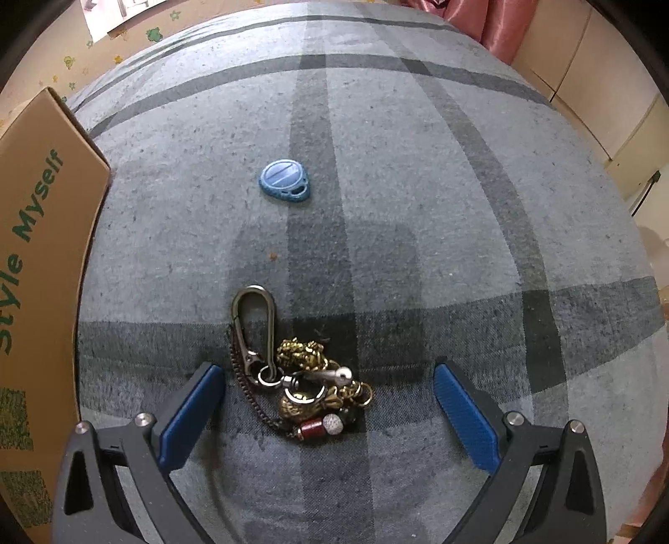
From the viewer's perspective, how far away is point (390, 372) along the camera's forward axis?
99mm

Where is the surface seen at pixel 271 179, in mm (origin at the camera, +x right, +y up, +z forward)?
(-32, 60, 128)

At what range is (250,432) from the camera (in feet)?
0.30

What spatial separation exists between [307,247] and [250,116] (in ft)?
0.42

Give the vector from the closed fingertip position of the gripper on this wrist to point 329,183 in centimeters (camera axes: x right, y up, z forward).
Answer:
(-0.2, 9.4, 0.1)

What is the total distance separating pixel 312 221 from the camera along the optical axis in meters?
0.12

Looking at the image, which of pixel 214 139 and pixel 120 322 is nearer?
pixel 120 322

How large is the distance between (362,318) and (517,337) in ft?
0.25

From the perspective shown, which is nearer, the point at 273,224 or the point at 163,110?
the point at 273,224

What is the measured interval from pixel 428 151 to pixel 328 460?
17.7 centimetres

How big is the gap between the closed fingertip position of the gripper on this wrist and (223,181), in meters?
0.12

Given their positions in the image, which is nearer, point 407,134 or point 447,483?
point 447,483

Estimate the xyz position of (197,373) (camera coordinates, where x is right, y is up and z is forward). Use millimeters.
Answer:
(-54, -34, 91)

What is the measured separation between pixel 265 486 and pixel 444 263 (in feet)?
0.42

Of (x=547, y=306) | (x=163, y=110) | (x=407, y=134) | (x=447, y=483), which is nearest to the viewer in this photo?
(x=447, y=483)

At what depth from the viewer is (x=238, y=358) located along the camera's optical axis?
102 mm

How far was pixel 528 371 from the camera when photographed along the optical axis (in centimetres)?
9.2

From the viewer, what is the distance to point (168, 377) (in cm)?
9.7

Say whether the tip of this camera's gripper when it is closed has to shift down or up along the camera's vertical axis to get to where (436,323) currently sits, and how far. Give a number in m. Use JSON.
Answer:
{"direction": "up", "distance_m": 0.022}

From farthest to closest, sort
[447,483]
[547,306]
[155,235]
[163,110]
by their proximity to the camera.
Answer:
[163,110] → [155,235] → [547,306] → [447,483]

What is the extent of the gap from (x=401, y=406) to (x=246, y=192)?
130mm

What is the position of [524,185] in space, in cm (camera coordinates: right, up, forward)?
(13.5, 7.3, 13.0)

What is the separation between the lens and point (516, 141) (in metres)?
0.15

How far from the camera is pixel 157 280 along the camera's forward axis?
0.11m

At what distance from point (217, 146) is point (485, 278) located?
0.18m

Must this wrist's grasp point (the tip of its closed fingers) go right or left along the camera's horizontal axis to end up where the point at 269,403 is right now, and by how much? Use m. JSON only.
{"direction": "left", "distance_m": 0.026}

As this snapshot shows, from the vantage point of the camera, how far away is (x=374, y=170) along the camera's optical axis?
132 mm
